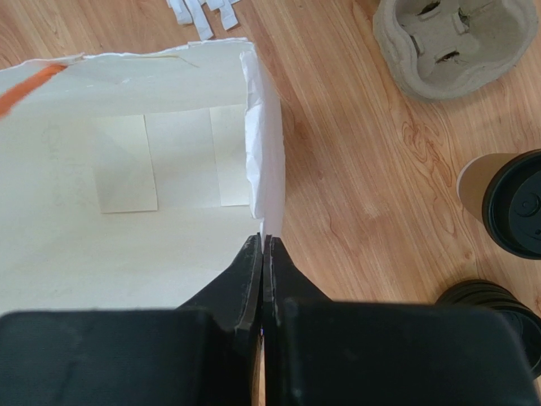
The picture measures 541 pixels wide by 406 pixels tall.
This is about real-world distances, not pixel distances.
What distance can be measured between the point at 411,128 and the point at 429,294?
186 mm

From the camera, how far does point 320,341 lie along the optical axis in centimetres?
3.2

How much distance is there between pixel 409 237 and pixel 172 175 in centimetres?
26.1

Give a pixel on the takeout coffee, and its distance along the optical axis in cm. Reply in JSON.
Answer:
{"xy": [538, 203], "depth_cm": 27.8}

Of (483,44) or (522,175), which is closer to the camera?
(522,175)

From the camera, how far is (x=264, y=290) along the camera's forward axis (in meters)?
0.091

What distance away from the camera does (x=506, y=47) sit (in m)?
0.292

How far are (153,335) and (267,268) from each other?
0.075m

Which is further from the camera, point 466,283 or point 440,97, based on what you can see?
point 466,283

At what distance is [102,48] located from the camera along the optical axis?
36.5 centimetres

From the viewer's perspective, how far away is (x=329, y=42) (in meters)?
0.351

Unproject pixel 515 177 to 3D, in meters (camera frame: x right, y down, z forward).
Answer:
(0.187, -0.020, 0.279)

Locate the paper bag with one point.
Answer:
(76, 237)

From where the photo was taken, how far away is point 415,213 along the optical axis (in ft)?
1.273

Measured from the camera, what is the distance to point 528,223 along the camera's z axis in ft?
0.917

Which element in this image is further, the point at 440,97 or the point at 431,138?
the point at 431,138

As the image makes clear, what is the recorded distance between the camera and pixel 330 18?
1.136ft

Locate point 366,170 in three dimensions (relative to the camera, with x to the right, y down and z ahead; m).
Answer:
(0.099, -0.034, 0.380)

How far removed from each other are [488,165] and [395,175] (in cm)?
8.6
